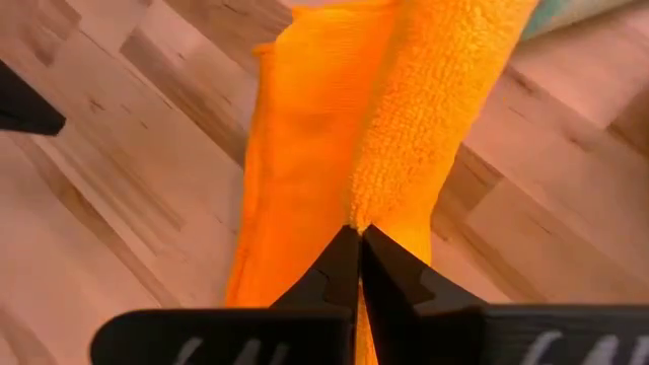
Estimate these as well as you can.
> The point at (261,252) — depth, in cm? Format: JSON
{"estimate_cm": 17.6}
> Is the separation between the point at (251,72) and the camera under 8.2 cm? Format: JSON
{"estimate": false}
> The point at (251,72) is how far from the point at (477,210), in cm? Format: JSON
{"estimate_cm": 14.5}
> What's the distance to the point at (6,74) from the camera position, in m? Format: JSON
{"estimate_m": 0.175}
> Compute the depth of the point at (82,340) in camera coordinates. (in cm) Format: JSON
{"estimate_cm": 21.0}
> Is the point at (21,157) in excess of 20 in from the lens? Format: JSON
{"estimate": false}
